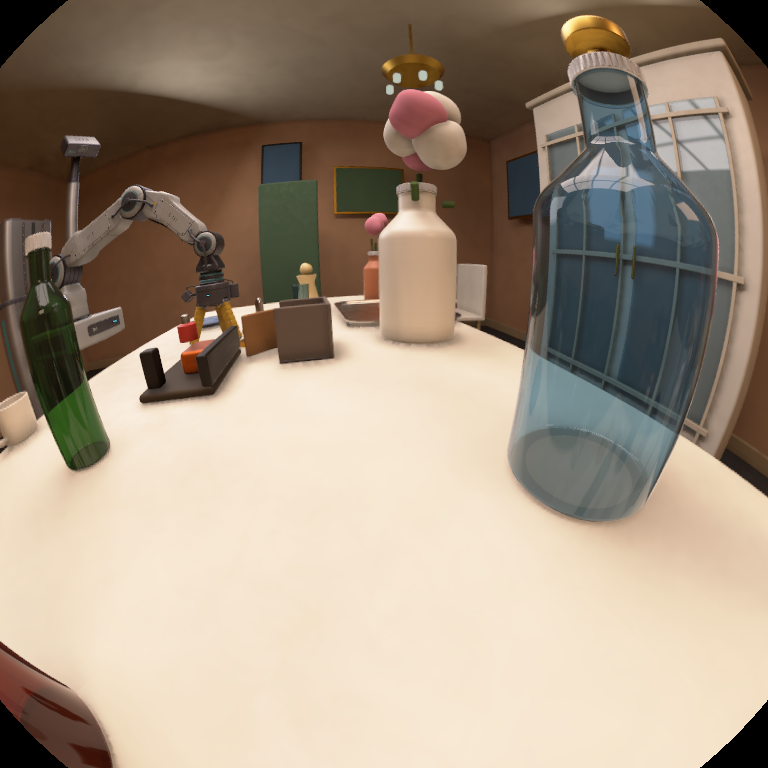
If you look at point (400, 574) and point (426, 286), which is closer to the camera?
point (400, 574)

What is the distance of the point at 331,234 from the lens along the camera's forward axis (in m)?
3.426

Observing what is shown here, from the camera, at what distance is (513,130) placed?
9.128 feet

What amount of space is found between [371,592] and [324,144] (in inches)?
168.39

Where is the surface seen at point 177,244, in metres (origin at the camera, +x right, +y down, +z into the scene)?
(-2.646, -1.788, 2.915)

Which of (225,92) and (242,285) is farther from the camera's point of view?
(242,285)

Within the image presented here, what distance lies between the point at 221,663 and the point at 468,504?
0.193 meters

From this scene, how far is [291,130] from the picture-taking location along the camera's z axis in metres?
2.725

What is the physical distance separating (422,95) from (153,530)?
2.428ft

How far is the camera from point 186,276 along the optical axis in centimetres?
311.1

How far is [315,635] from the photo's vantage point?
114 mm

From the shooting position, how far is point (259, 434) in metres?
0.298

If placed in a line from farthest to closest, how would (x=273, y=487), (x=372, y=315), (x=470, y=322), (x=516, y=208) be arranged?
(x=470, y=322) → (x=516, y=208) → (x=372, y=315) → (x=273, y=487)

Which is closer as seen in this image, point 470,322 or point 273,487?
point 273,487

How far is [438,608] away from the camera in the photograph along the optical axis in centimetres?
12.9

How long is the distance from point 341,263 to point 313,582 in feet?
12.687

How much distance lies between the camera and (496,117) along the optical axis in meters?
2.536

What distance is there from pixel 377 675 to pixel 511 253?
14.433 ft

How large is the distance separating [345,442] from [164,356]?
613mm

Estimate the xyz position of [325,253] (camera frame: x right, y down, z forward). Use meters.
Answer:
(-0.740, -1.651, 3.503)

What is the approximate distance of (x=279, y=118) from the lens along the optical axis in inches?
100.35

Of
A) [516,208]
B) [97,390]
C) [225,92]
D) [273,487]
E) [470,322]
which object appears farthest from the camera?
[470,322]

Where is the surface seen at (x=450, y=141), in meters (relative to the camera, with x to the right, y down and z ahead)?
(0.129, -0.470, 0.438)
